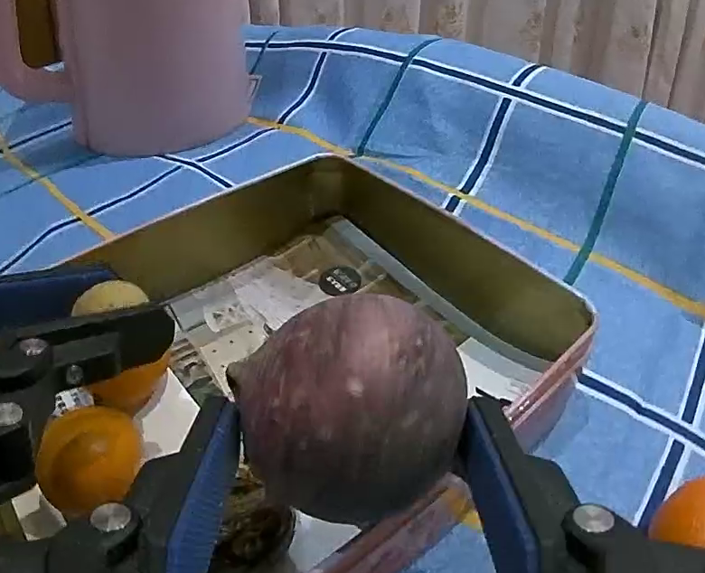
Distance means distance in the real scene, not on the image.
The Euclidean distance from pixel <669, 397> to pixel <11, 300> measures 10 inches.
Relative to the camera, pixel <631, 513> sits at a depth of 6 inches.
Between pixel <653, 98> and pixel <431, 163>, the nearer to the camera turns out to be pixel <431, 163>.
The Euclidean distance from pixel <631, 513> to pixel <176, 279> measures 8 inches.
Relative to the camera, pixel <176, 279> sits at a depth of 9 inches.
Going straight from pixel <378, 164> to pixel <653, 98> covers 49 inches.
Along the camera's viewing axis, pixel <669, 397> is 8 inches out.
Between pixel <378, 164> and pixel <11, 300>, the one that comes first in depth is pixel <11, 300>.
